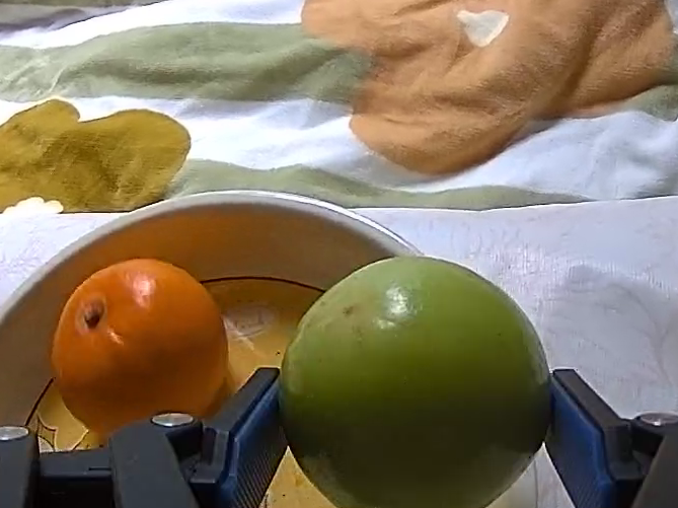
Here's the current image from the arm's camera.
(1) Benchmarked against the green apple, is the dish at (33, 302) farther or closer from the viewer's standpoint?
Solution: farther
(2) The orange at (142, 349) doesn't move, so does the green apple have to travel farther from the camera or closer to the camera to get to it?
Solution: farther
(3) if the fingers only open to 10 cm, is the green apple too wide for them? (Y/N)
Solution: N
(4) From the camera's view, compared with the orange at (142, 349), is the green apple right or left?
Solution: right
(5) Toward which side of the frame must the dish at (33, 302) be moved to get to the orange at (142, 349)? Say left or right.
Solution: right
